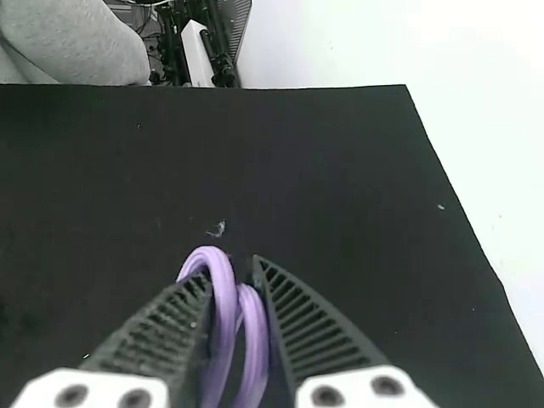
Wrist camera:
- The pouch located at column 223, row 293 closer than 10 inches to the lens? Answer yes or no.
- Yes.
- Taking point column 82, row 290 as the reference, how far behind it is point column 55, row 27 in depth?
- 3.6 inches.
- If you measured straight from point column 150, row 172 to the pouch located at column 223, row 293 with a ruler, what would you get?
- 10.9 inches.
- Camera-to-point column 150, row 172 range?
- 14.5 inches.
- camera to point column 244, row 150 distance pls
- 15.6 inches.
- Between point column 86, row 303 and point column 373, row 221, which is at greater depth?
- Point column 373, row 221.
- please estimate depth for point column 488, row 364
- 14.1 inches.
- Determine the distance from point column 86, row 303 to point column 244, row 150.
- 7.9 inches.
